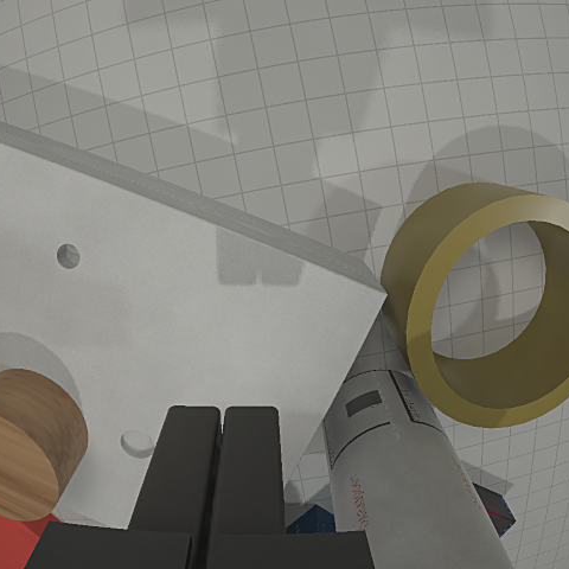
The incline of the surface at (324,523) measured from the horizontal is 90°.
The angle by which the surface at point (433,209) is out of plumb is 0°.
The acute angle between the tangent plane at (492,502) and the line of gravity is 0°.
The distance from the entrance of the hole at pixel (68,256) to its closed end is 0.008 meters.
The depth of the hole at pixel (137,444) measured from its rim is 0.004 meters.
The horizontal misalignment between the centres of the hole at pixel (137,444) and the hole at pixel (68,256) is 0.079 meters.
